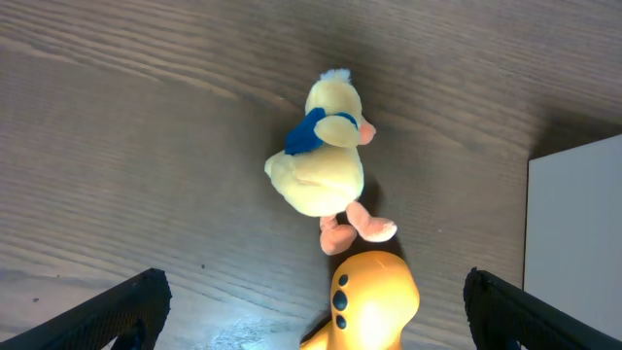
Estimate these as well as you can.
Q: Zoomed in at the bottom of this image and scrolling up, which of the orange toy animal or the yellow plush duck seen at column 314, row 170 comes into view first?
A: the orange toy animal
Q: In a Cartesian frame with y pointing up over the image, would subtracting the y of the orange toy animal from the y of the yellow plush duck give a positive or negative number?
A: positive
